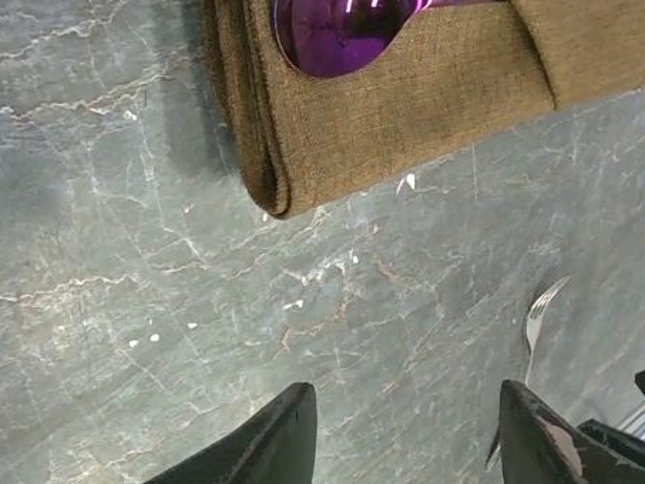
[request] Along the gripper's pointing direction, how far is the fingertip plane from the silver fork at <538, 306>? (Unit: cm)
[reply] 18.9
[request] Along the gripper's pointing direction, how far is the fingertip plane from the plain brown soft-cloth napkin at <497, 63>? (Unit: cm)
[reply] 15.4
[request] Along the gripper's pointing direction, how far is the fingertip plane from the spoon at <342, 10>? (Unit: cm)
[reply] 9.8
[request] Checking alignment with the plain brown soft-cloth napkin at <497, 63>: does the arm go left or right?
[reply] right
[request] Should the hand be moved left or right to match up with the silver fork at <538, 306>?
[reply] right
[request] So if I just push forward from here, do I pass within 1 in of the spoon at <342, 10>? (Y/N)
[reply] N
